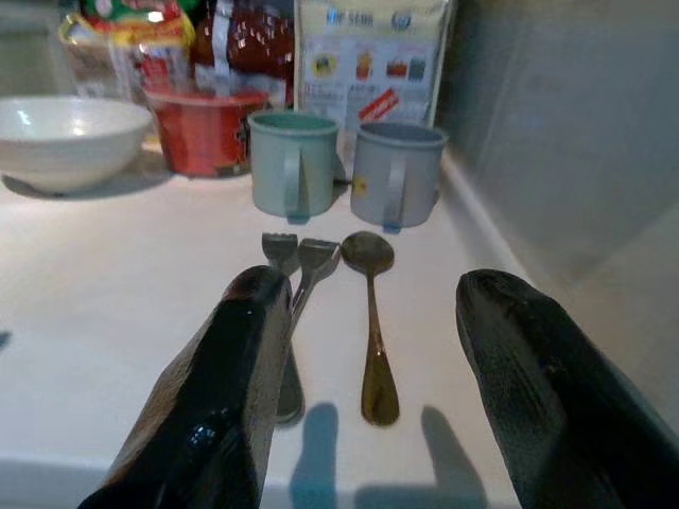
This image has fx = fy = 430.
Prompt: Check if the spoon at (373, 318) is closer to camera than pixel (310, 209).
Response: Yes.

